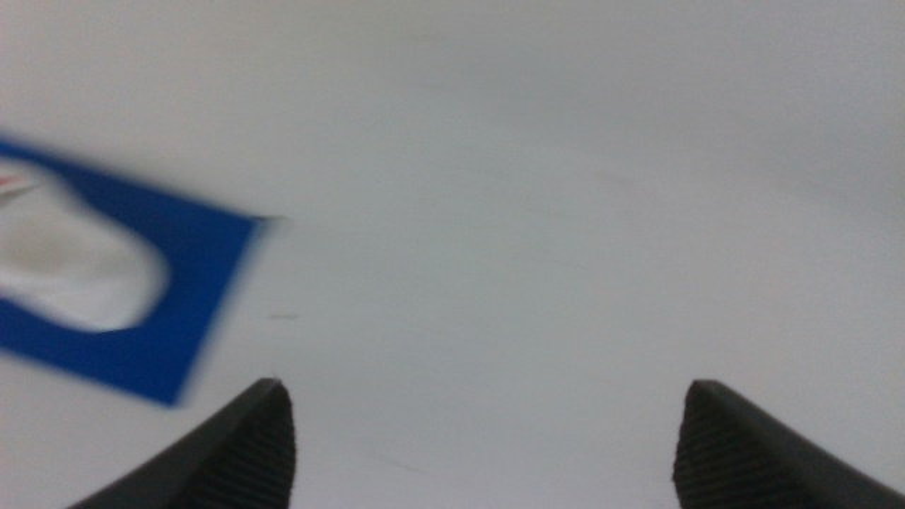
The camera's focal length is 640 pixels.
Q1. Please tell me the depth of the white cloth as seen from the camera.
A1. 32.6 centimetres.

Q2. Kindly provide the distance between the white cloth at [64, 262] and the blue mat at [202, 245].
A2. 6.6 centimetres.

